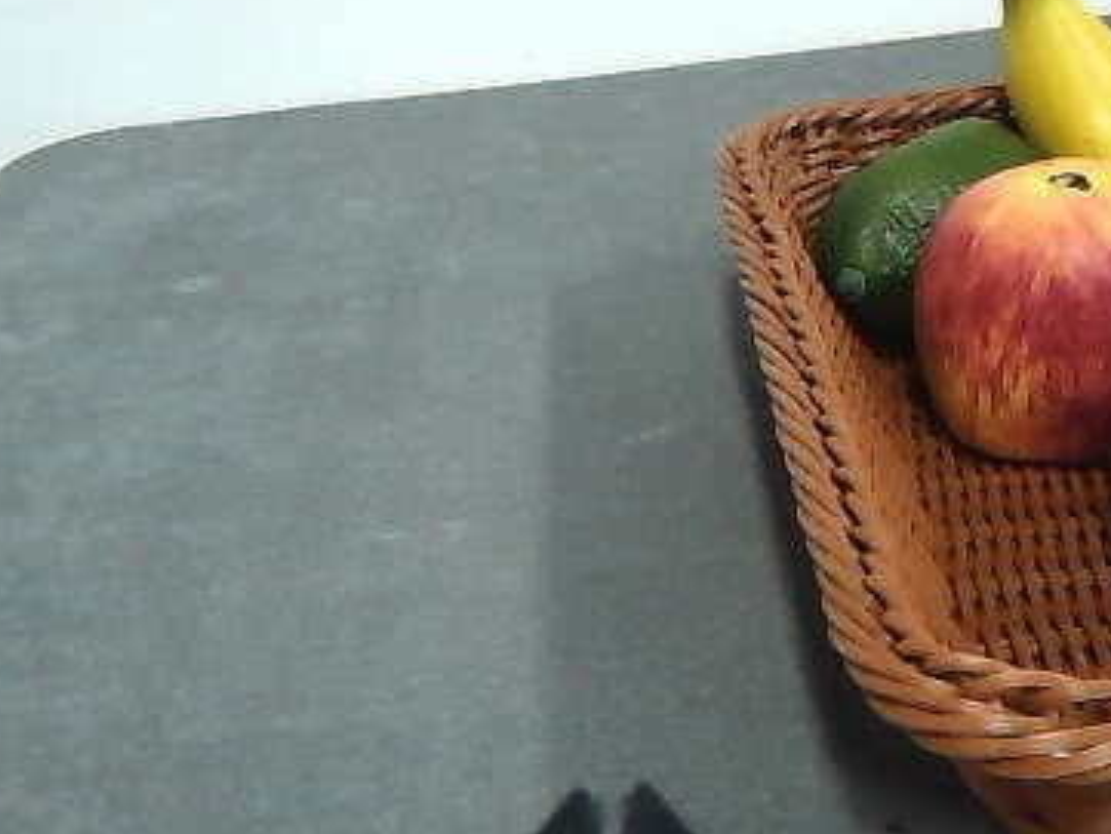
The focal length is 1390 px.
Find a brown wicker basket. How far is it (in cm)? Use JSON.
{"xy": [992, 592], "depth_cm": 31.3}
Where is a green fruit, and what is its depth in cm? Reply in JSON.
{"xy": [881, 213], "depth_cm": 38.1}
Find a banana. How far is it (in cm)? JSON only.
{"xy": [1078, 90], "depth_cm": 39.3}
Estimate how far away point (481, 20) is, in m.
0.692
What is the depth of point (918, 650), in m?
0.221
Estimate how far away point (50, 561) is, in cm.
38.3
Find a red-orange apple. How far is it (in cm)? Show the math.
Pixel: (1066, 269)
Opposite edges: (1063, 158), (1063, 460)
Size in the image = 460 - 158 = 302 px
Physical size ~ 7.2 cm
Distance from the camera = focal length * physical size / size in the image = 1390 * 7.2 / 302 = 33.1 cm
